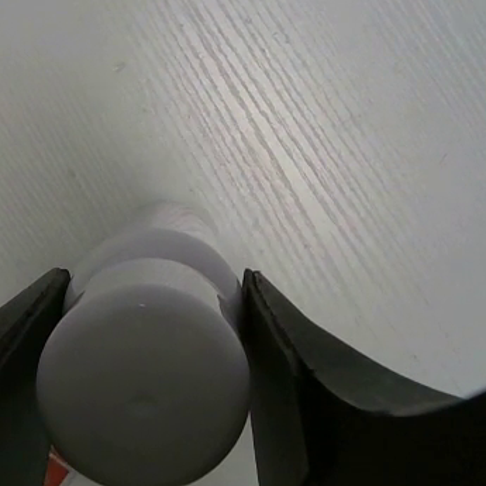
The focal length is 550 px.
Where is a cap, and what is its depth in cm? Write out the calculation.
Location: (141, 390)
Opposite edges: (93, 277), (187, 482)
Size in the image = √((187 − 93)² + (482 − 277)²) = 226 px
Actual size ≈ 3.7 cm
Distance from the camera = focal length × actual size / size in the image = 550 × 3.7 / 226 = 9.0 cm
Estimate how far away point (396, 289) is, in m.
0.259
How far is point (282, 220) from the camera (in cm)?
25.8
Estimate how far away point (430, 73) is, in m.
0.251
